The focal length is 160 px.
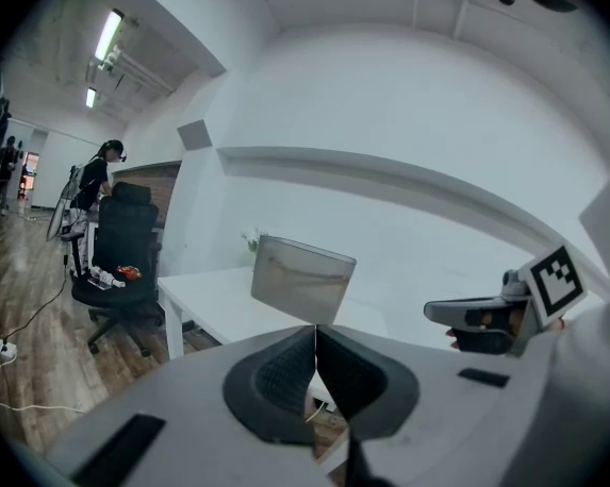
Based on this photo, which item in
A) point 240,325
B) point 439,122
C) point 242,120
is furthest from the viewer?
point 242,120

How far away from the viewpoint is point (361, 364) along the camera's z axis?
0.204ft

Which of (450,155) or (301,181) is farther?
(301,181)

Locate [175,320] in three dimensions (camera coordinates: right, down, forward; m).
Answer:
(-0.509, 0.300, 0.498)

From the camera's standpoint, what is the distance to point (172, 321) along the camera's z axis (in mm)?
493

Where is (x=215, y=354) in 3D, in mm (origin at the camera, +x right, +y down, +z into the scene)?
(-45, 55, 65)

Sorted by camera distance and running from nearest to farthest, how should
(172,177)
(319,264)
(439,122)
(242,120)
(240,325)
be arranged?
(240,325) < (319,264) < (439,122) < (242,120) < (172,177)

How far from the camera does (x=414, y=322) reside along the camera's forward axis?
69.3 centimetres

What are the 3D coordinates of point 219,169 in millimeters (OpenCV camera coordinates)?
(-643, -555, 1073)

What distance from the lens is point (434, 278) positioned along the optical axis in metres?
0.67

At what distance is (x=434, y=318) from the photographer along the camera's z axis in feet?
0.53

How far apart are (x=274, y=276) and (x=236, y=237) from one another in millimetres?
679

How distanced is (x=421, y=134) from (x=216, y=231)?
1.42m

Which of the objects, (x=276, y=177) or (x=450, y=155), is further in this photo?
(x=276, y=177)

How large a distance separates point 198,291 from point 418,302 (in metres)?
0.98

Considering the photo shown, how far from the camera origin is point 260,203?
40.09 inches

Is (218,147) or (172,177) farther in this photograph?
(172,177)

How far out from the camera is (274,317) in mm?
485

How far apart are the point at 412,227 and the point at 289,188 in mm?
726

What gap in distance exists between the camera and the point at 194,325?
1.13m

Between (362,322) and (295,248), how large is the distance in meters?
0.41

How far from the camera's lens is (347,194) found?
0.83 m

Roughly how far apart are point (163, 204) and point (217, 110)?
1.28m
